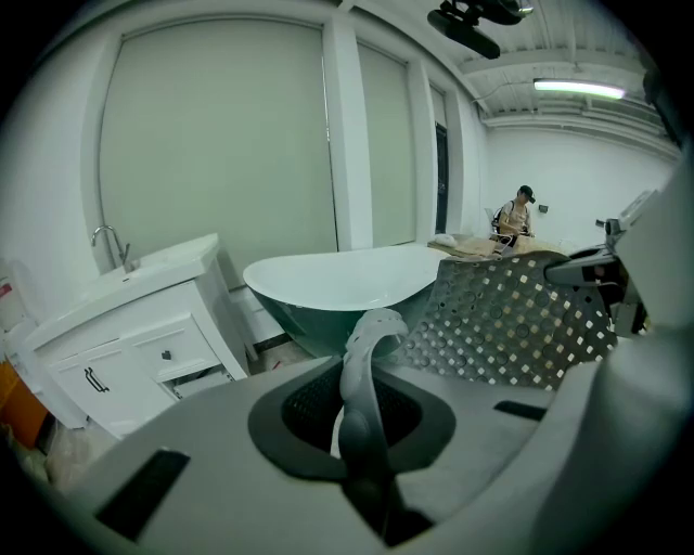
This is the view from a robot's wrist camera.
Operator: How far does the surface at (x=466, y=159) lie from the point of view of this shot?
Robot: About 1.71 m
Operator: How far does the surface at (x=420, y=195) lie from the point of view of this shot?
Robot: About 1.59 m
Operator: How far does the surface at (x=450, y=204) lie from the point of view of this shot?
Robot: About 2.07 m
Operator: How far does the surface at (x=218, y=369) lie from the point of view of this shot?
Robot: About 0.47 m
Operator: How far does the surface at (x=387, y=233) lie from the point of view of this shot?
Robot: About 1.55 m
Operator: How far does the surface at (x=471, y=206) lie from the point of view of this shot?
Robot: About 2.09 m
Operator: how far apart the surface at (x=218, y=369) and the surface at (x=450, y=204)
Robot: About 2.94 m
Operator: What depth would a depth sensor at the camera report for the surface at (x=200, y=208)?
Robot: About 0.72 m
